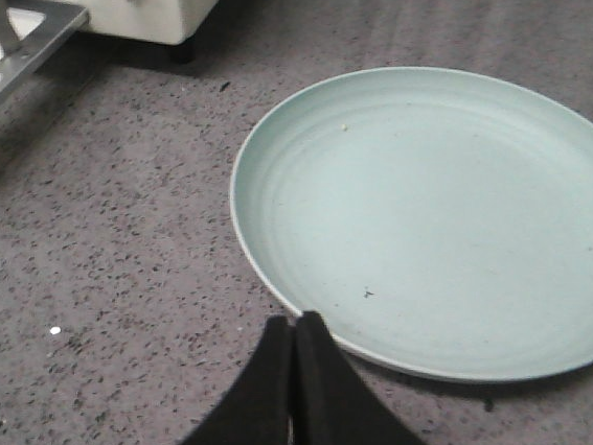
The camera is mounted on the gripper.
Question: What's the range from the camera to the spot at pixel (523, 176)?
Answer: It's roughly 28.4 cm from the lens.

Question: What's the range from the camera to the spot at pixel (30, 401)?
Answer: It's roughly 19.8 cm from the lens.

Question: What's the range from the camera to the spot at pixel (433, 7)?
Answer: It's roughly 42.4 cm from the lens.

Question: What's the range from the camera to the spot at pixel (335, 313)?
Answer: It's roughly 22.2 cm from the lens.

Question: What's the range from the camera to the spot at pixel (303, 232)?
Answer: It's roughly 25.5 cm from the lens.

Question: What's the range from the camera to the spot at pixel (208, 135)?
Answer: It's roughly 30.8 cm from the lens.

